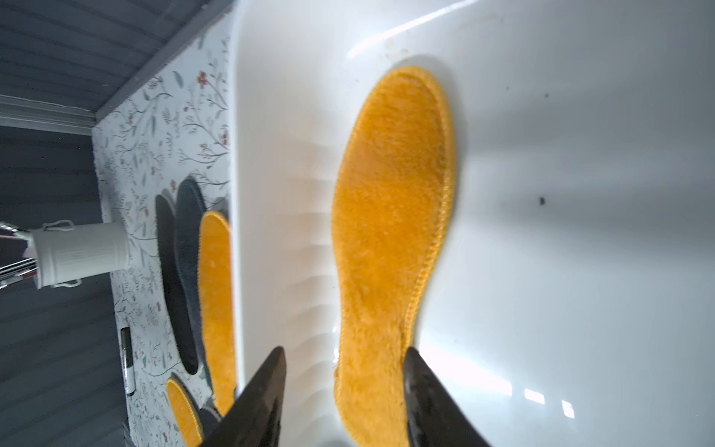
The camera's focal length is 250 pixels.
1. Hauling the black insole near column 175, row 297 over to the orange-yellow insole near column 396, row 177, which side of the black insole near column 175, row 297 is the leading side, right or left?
Right.
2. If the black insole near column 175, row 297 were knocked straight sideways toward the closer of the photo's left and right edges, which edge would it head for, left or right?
Left.
